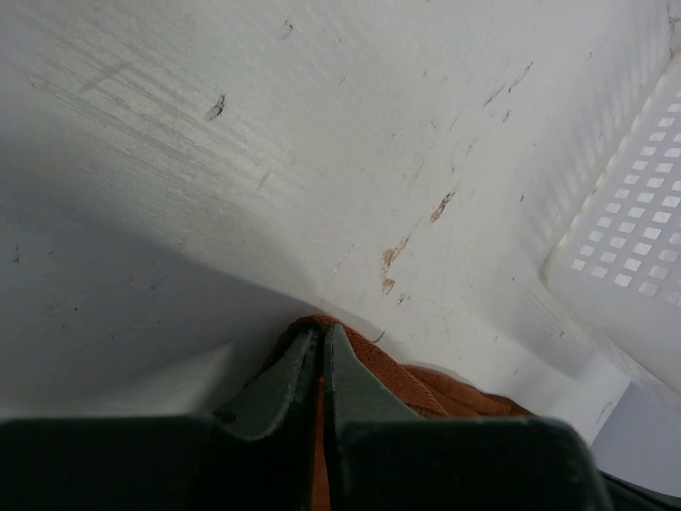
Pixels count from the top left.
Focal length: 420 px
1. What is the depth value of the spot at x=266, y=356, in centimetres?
15.1cm
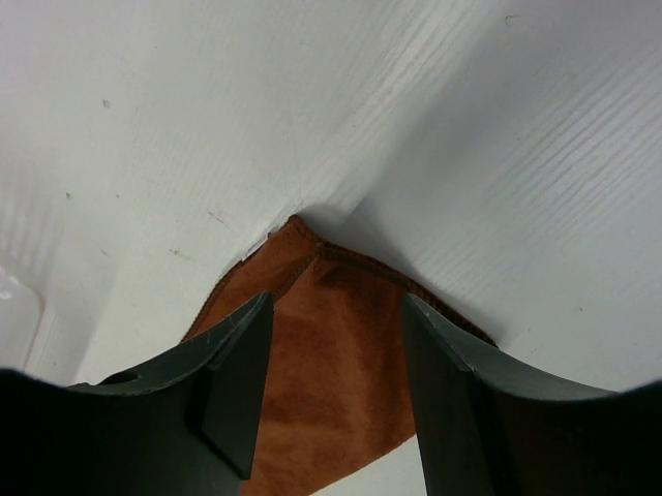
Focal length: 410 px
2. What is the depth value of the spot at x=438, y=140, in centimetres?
18.1cm
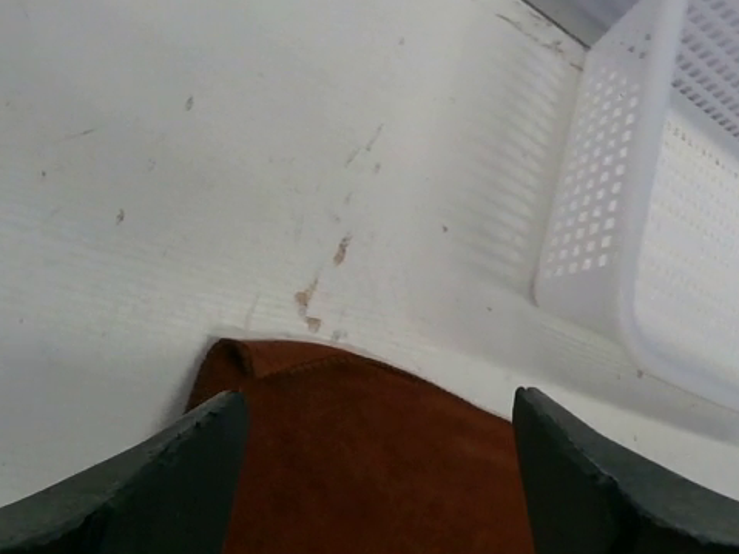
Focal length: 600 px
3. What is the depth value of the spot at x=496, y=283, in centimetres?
37.0cm
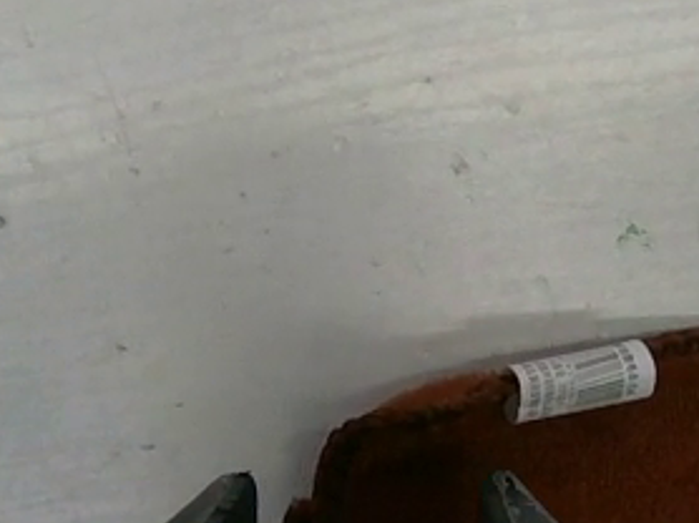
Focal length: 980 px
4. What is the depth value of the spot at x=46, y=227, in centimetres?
16.4cm
